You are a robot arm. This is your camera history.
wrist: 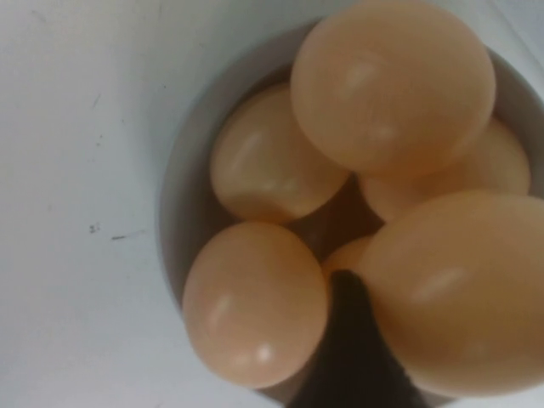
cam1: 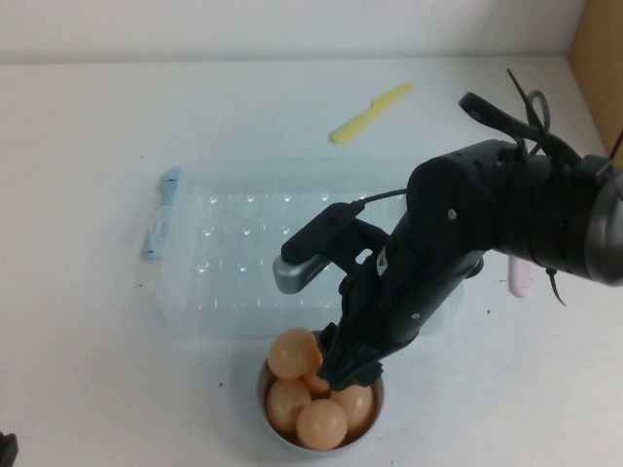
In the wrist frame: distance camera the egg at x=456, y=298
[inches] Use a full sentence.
The range from the camera to the egg at x=456, y=298 is 4.0in.
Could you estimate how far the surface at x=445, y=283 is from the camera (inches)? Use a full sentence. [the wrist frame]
From where the picture was taken, the surface at x=445, y=283 is about 4.1in away.
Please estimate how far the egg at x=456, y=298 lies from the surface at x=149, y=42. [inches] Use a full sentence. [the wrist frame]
The direct distance between the egg at x=456, y=298 and the surface at x=149, y=42 works out to 6.2in.
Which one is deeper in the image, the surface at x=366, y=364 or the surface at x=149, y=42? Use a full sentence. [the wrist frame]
Given the surface at x=149, y=42 and the surface at x=366, y=364, the farther one from the lens is the surface at x=149, y=42.
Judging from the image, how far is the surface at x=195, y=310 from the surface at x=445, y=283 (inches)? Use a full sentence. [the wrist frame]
The actual distance between the surface at x=195, y=310 and the surface at x=445, y=283 is close to 2.8in.
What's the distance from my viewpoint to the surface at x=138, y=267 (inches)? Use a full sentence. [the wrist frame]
The z-distance from the camera to the surface at x=138, y=267 is 8.6in.
